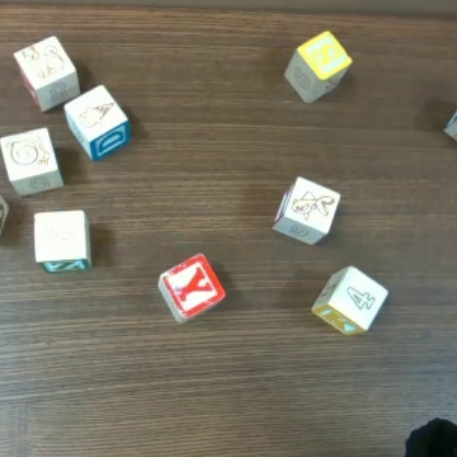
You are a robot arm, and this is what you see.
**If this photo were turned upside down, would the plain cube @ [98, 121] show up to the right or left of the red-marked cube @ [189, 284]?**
right

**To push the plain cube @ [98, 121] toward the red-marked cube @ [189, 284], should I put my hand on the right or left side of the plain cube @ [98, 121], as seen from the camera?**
left

